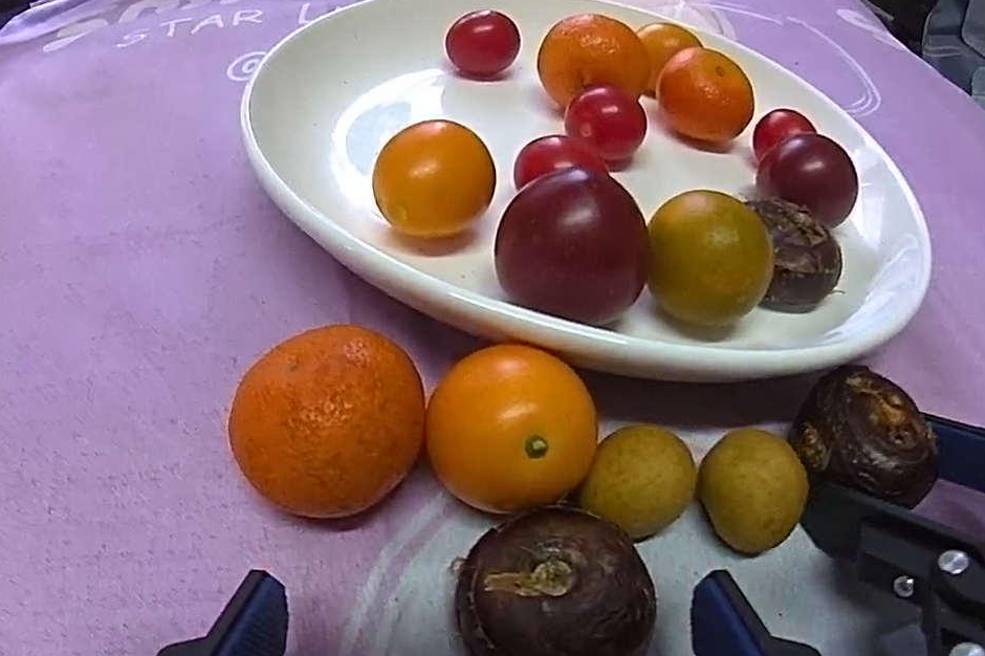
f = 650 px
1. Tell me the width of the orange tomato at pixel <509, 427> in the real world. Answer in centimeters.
Roughly 3.6cm
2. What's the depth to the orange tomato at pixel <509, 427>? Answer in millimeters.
Roughly 125mm
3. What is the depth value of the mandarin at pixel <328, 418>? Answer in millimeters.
Roughly 125mm
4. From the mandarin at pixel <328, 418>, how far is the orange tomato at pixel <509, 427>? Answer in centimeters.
Roughly 3.6cm
